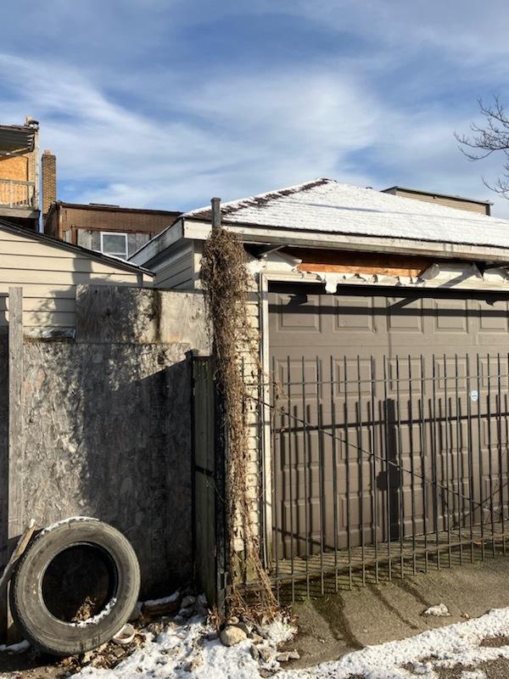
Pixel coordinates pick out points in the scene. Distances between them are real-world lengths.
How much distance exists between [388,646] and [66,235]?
17.1m

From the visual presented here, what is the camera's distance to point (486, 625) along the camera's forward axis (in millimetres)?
4273

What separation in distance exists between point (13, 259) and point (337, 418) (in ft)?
12.1

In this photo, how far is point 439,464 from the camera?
657 cm

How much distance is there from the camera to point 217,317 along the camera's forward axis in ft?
14.4

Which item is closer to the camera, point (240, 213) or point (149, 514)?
point (149, 514)

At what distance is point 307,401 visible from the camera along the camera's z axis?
5.87m

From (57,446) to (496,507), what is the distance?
5.26m

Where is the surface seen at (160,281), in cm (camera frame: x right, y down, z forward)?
(-111, -69, 652)

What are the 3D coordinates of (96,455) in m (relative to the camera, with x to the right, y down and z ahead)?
(-1.34, 0.98, 4.68)

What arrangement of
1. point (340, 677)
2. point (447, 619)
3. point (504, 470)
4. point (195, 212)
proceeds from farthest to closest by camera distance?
point (504, 470) > point (195, 212) > point (447, 619) > point (340, 677)

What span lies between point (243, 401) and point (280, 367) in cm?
136

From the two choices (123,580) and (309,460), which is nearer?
(123,580)

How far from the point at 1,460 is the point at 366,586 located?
11.0ft

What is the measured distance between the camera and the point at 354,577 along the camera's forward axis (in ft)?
17.0

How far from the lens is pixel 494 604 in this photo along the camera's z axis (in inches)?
182

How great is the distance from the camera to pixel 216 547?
4285 mm

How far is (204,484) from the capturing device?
466 centimetres

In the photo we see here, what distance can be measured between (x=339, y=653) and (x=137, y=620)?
1628mm

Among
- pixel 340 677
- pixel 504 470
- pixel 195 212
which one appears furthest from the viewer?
pixel 504 470

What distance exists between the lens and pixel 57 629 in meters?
3.88

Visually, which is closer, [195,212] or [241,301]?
[241,301]

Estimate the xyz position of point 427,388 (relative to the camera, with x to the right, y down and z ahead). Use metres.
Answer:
(2.04, 0.58, 6.52)
